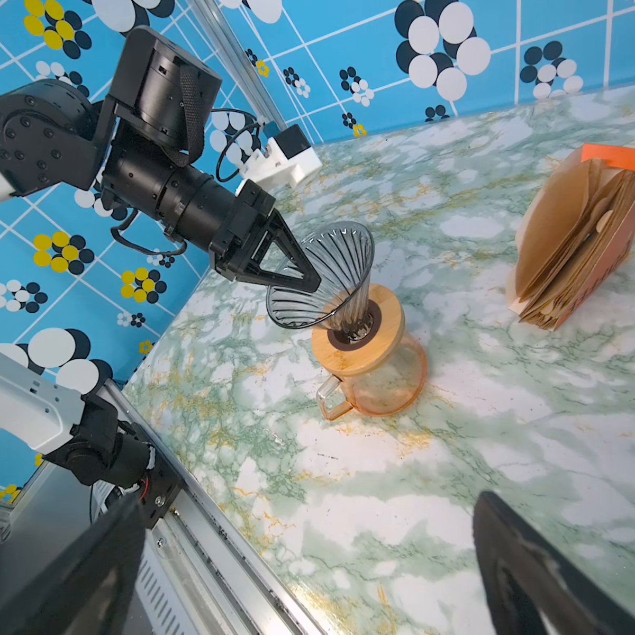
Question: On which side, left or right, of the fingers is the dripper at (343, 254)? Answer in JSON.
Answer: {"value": "right"}

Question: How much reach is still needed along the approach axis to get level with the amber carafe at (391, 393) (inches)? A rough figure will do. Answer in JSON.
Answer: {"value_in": 10}

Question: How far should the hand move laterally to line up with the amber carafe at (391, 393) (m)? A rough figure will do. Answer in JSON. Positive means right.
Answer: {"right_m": 0.10}

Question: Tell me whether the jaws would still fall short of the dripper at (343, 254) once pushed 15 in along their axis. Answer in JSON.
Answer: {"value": false}

